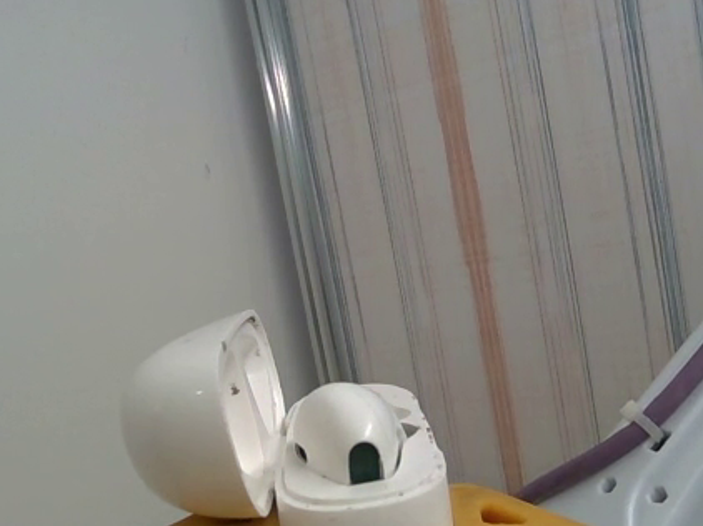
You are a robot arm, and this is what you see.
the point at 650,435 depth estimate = 21.4 cm
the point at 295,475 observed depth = 7.3 cm
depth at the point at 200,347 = 7.8 cm
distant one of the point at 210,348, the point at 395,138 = the point at 395,138
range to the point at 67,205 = 72.7 cm
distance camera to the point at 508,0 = 77.6 cm
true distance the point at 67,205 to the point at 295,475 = 72.9 cm
